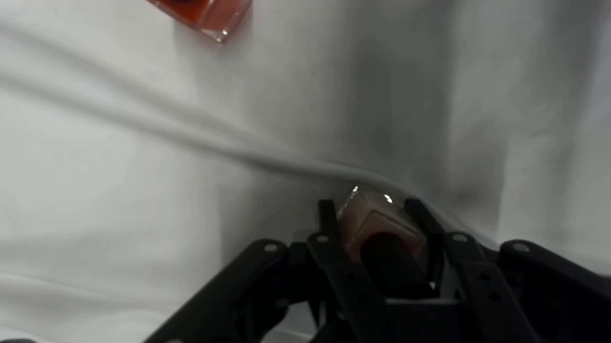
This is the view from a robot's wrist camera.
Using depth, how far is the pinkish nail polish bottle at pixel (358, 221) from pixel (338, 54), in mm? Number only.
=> 76
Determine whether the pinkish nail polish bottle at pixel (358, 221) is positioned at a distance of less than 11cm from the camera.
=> no
